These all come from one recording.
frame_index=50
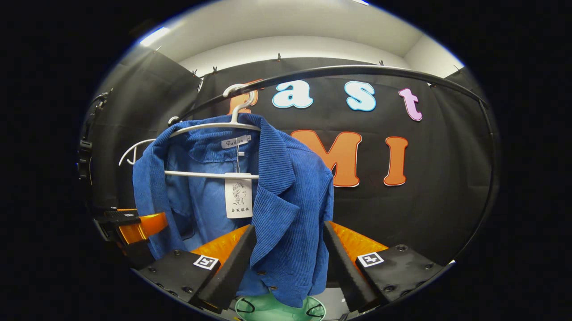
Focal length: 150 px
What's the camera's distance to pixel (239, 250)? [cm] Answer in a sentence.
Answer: I'd say 9.0cm.
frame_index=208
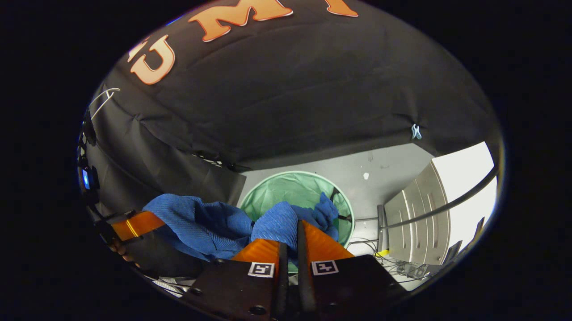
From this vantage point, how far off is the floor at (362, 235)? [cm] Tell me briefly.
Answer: Maybe 66.2cm.
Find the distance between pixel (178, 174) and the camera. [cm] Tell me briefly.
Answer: Maybe 76.0cm.
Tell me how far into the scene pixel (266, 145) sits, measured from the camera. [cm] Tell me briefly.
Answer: About 90.4cm.
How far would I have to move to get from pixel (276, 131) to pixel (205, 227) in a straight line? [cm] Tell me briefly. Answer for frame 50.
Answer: 26.3cm
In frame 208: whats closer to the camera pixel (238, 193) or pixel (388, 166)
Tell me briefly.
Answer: Going with pixel (388, 166).
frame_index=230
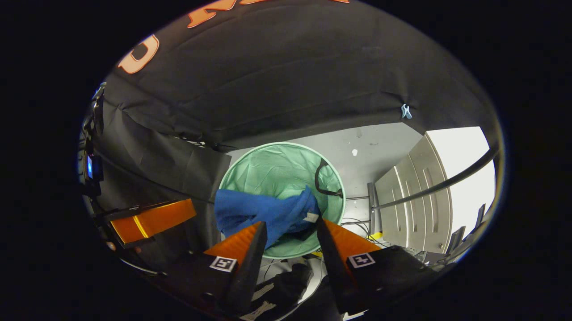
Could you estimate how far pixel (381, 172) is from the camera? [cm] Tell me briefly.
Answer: Around 76.7cm.
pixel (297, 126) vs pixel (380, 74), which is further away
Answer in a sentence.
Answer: I think pixel (297, 126).
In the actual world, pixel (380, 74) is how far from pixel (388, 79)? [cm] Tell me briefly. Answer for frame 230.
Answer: Approximately 7.7cm.
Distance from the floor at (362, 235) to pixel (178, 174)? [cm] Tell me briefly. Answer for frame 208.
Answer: Around 125.3cm.
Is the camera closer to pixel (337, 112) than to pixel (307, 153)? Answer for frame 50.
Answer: no
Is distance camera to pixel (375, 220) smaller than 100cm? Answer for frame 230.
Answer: yes
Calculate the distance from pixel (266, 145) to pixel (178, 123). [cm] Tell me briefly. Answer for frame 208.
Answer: About 58.4cm, straight-line.
